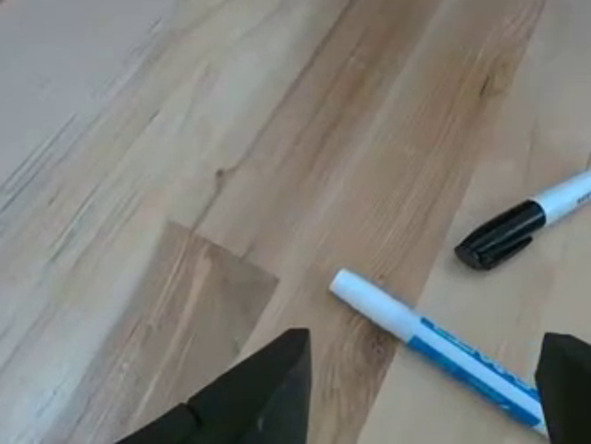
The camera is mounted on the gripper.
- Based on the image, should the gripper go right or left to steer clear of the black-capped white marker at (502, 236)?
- left
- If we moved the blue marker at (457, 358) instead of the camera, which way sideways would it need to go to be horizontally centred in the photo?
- left
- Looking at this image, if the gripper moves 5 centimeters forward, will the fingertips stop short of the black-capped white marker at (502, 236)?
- yep
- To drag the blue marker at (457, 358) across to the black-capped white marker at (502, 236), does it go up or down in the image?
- up
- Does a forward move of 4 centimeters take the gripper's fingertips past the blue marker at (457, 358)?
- nope
